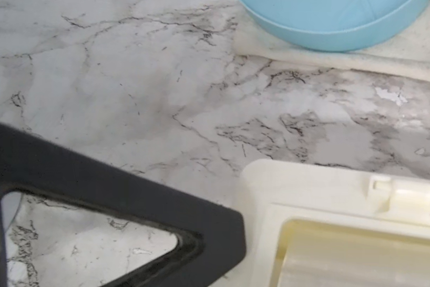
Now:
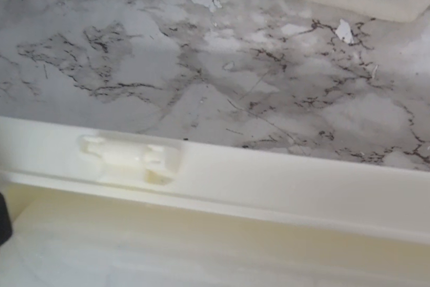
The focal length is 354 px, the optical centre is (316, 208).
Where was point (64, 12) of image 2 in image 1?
[260, 101]
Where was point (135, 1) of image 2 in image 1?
[326, 94]
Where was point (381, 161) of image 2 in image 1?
out of view
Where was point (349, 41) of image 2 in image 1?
out of view
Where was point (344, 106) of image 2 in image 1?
out of view
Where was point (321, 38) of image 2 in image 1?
out of view
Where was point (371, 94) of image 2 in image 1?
out of view
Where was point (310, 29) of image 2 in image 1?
out of view
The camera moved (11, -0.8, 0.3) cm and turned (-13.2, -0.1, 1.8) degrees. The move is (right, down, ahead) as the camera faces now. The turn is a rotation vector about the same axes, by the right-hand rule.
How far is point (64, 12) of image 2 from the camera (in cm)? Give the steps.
Same point in image 1: (260, 101)
Lens distortion: small, but non-square pixels can throw off triangulation
Depth by eye ≈ 20.8 cm
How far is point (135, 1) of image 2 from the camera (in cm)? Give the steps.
Same point in image 1: (326, 94)
Lens distortion: small, but non-square pixels can throw off triangulation
Depth by eye ≈ 20.6 cm
